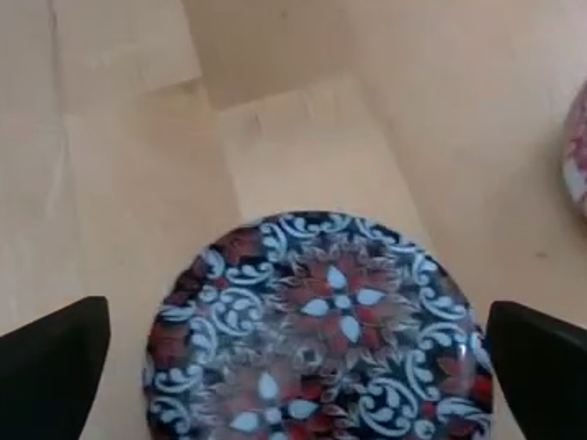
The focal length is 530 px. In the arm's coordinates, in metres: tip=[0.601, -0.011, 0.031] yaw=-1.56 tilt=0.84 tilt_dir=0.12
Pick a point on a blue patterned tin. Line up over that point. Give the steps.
Blue patterned tin: pixel (316, 363)
Where the gripper would land: (295, 322)
Offset right in the image ≈ 0.003 m
Offset up in the image ≈ -0.013 m
Image right, in the arm's axes = (cos(yaw), sin(yaw)) = (cos(-1.56), sin(-1.56)) = (0.011, -1.000)
Image up, in the arm's axes = (-sin(yaw), cos(yaw)) = (1.000, 0.011)
Move = offset right × image right + offset up × image up = 0.003 × (0.011, -1.000) + (-0.013) × (1.000, 0.011) = (-0.013, -0.003) m
New position = tip + move = (0.601, -0.011) + (-0.013, -0.003) = (0.588, -0.014) m
Length of the move = √((-0.013)² + (-0.003)²) = 0.013 m
Lined up before moving (within 0.02 m)? 0.013 < 0.02, so yes
